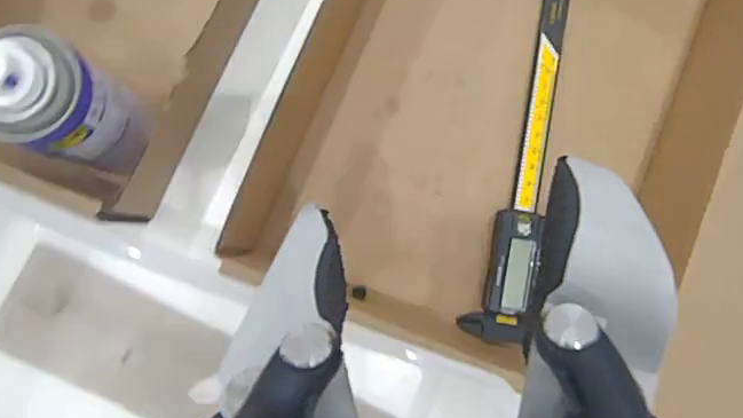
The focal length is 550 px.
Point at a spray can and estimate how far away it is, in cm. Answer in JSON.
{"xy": [24, 86], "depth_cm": 18.7}
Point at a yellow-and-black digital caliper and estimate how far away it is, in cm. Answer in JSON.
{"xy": [513, 266], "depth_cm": 31.2}
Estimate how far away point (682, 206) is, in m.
0.30
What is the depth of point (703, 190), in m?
0.29
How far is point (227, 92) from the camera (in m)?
0.30
